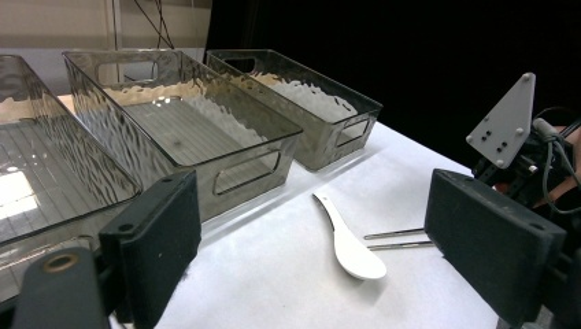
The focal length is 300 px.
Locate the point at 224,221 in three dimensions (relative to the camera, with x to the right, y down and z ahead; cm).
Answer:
(-6.6, 5.6, 29.6)

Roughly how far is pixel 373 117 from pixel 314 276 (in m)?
0.281

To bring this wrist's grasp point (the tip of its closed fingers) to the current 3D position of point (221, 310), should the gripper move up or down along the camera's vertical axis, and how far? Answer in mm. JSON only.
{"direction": "down", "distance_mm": 102}

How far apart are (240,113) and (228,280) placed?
22.4 cm

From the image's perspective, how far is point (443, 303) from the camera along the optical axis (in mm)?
277

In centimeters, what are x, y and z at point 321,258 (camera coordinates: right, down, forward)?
(3.0, 9.1, 28.8)

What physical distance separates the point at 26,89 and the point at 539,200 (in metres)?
0.561

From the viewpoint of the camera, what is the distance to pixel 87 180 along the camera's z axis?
0.274 metres

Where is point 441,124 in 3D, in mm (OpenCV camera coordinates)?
(452, -122, 886)

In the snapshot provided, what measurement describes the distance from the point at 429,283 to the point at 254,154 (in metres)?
0.215

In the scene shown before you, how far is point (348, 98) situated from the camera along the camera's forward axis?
1.662 ft

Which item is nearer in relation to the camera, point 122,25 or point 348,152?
point 348,152

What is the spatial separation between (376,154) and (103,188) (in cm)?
39.1

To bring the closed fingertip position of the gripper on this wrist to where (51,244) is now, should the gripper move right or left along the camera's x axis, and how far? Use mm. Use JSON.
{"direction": "left", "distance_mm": 142}

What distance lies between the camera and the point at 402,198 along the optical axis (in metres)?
0.409

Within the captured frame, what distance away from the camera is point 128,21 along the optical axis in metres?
1.459

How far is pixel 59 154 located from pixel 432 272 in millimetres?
408

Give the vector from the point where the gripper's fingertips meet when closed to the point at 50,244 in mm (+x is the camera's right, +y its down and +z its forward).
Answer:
(-143, 37, 50)

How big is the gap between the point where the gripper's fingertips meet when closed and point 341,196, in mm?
272

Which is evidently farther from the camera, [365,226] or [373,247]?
[365,226]

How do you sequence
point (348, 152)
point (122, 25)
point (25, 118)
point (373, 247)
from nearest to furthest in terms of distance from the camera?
1. point (373, 247)
2. point (25, 118)
3. point (348, 152)
4. point (122, 25)

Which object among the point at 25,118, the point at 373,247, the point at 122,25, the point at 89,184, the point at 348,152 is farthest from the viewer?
the point at 122,25

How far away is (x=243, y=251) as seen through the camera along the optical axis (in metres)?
0.272

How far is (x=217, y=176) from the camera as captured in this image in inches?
10.26

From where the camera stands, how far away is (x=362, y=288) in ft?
0.889

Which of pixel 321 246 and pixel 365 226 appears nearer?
pixel 321 246

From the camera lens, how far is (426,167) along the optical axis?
50.2cm
